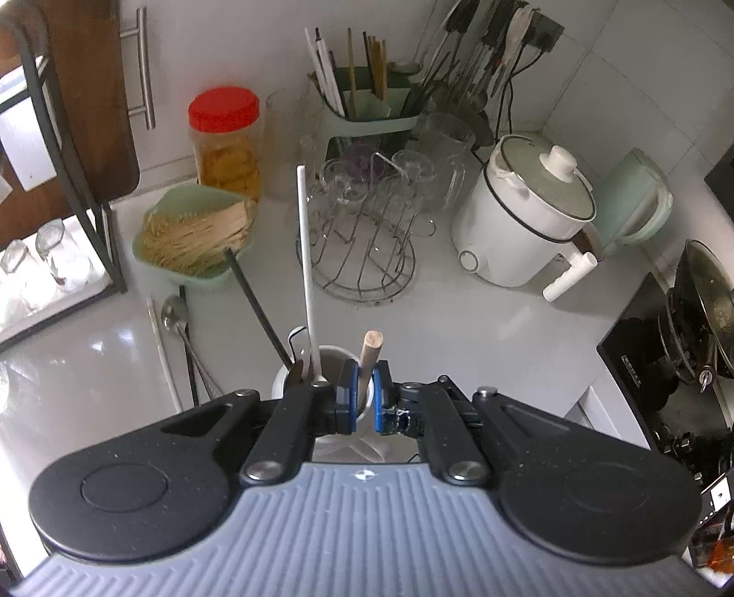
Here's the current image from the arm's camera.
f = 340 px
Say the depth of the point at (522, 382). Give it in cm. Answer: 44.5 cm
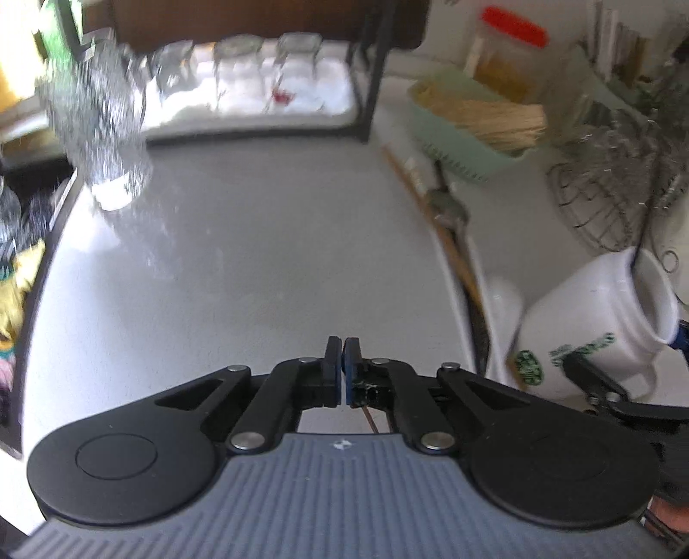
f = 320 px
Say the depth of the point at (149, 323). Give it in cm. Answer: 21.2 cm
